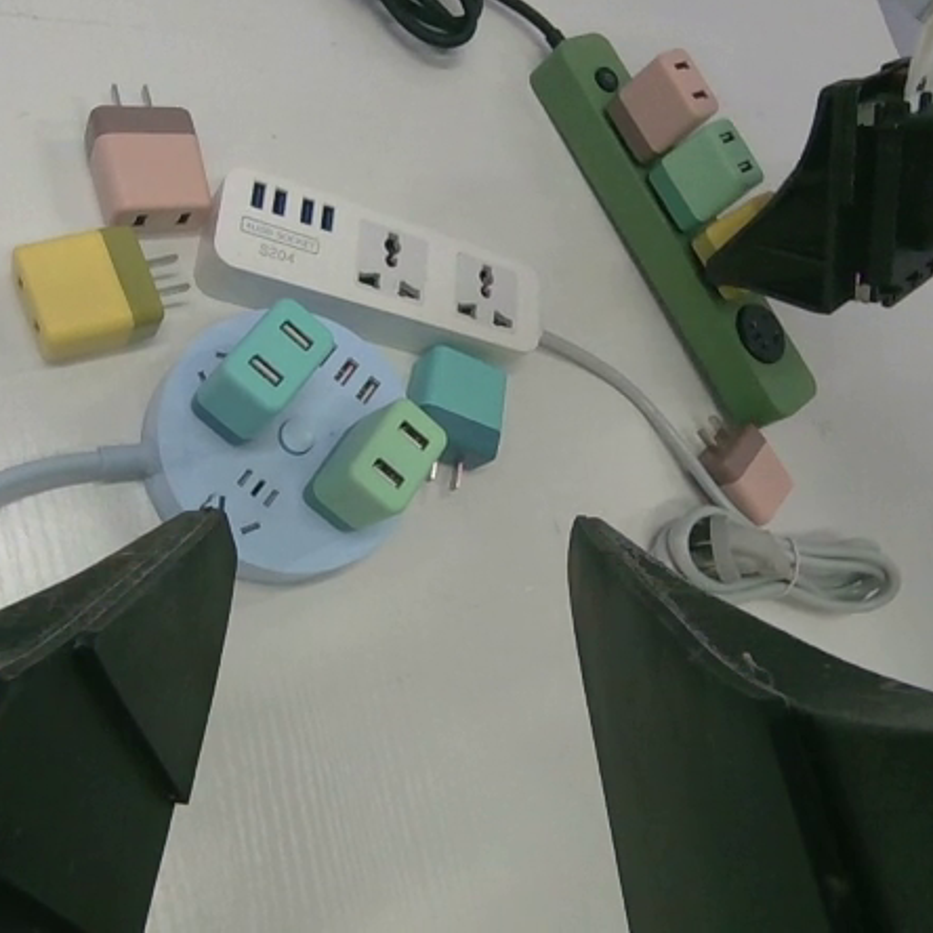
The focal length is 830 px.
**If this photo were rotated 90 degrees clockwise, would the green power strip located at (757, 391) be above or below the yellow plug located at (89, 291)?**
below

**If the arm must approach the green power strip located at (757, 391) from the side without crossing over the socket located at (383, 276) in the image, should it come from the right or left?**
right

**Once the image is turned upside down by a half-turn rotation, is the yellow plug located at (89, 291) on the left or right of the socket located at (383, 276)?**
right

